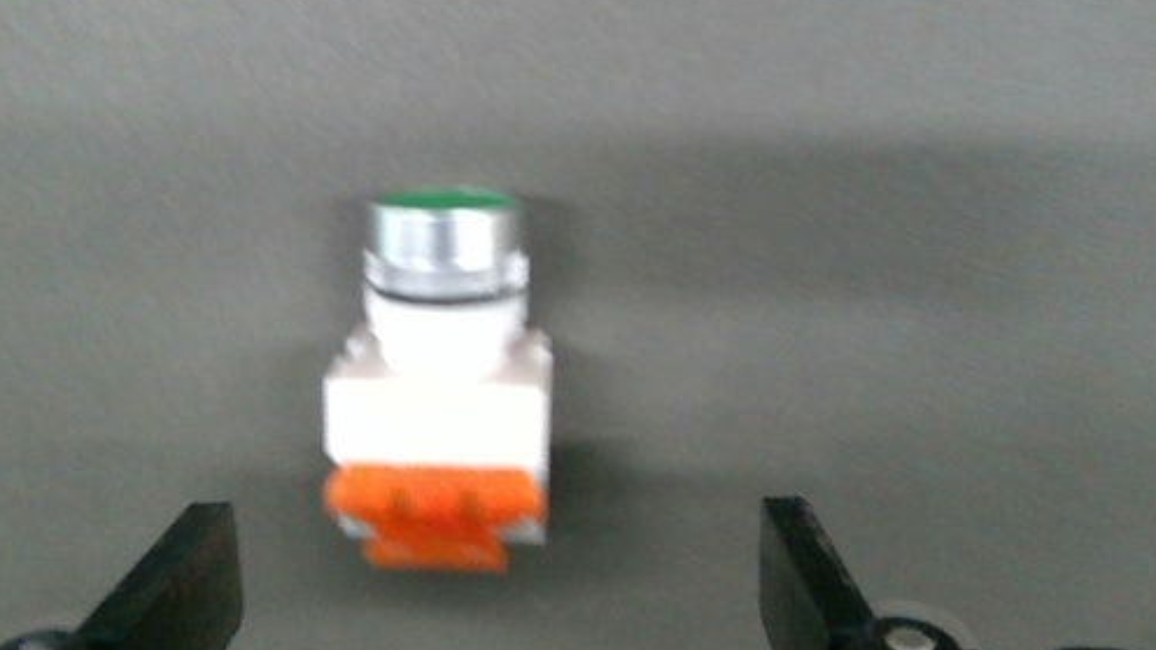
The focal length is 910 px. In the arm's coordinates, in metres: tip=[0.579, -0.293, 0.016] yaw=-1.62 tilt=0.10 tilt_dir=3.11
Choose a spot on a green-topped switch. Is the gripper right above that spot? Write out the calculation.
Green-topped switch: pixel (439, 376)
Going straight down, the gripper lands at: (502, 561)
Offset right in the image ~ -0.009 m
Offset up in the image ~ 0.038 m
Image right, in the arm's axes = (cos(yaw), sin(yaw)) = (cos(-1.62), sin(-1.62)) = (-0.049, -0.999)
Image up, in the arm's axes = (-sin(yaw), cos(yaw)) = (0.999, -0.049)
Move = offset right * image right + offset up * image up = -0.009 * (-0.049, -0.999) + 0.038 * (0.999, -0.049) = (0.038, 0.007) m
New position = tip + move = (0.579, -0.293) + (0.038, 0.007) = (0.617, -0.286) m
Length of the move = sqrt(0.038**2 + 0.007**2) = 0.039 m
Lined up (within 0.02 m)? 0.039 >= 0.02, so no
